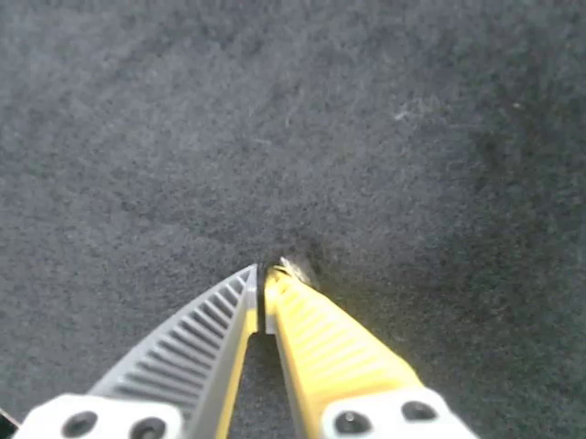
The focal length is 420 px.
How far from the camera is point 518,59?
0.306 ft

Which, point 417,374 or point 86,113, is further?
point 417,374

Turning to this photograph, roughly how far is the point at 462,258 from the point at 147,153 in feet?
0.279

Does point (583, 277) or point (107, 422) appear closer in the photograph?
point (107, 422)

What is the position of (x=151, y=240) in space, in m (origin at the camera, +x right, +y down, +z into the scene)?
(-0.035, 0.007, 0.110)

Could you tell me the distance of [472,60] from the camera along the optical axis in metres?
0.094

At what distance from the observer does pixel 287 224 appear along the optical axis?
0.108 meters

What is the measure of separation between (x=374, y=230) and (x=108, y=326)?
8.0 cm

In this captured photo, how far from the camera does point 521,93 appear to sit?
0.096 metres

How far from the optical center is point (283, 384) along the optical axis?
0.126 m

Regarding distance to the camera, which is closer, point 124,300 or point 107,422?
point 107,422

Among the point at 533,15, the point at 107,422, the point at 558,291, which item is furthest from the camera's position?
the point at 558,291

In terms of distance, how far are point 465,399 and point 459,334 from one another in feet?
0.076

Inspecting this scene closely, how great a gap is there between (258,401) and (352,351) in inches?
2.23

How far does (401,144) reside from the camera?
0.100m

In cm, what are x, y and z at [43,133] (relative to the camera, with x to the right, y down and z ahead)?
(-5.8, -2.0, 10.2)

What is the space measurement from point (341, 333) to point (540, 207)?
6.0cm

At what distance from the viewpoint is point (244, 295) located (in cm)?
10.5

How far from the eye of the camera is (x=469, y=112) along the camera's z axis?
9.7 centimetres

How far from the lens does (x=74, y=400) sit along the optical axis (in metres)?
0.070

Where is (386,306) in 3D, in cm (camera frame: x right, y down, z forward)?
(2.9, 2.6, 11.5)

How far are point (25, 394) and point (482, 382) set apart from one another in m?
0.139

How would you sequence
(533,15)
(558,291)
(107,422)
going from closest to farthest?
(107,422)
(533,15)
(558,291)
